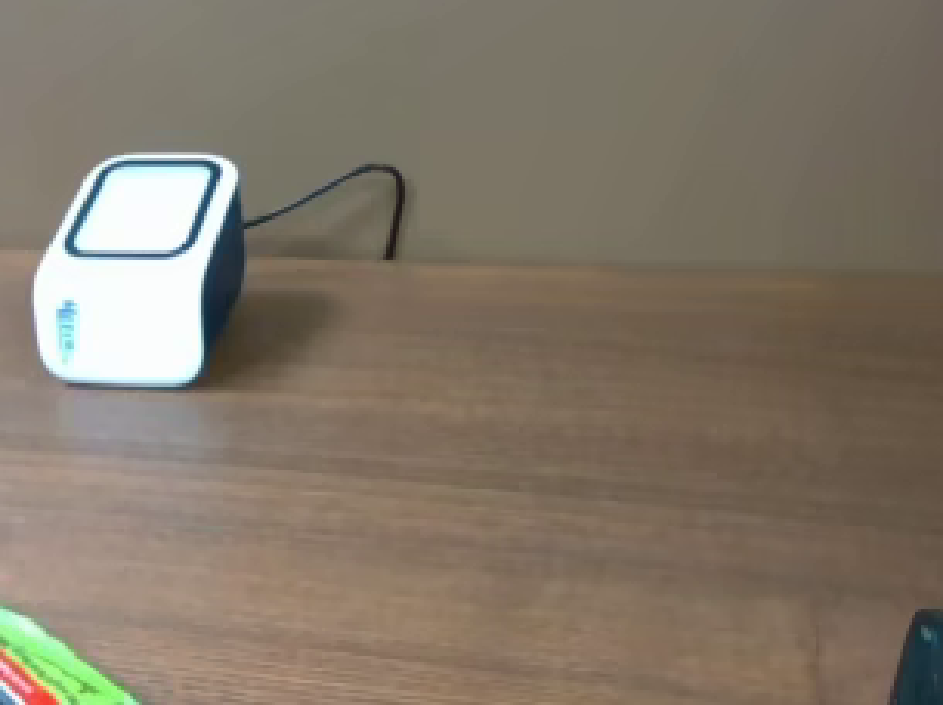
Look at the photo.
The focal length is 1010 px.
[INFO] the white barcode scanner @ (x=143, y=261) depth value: 503 millimetres
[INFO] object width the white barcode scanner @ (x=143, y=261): 103 millimetres
